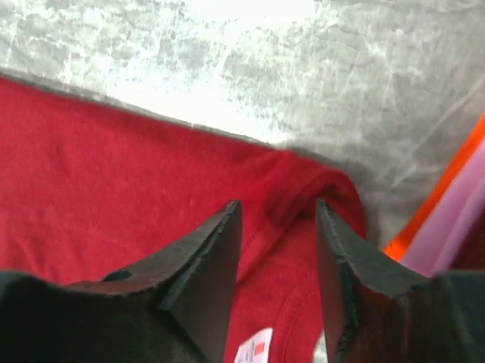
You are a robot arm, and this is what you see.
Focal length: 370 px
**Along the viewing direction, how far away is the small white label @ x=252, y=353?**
218mm.

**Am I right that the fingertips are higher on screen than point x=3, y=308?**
Yes.

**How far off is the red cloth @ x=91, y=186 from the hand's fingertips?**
123mm.

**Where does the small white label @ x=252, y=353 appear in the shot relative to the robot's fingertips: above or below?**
Below.

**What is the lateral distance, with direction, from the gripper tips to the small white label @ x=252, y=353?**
Left by 17mm.

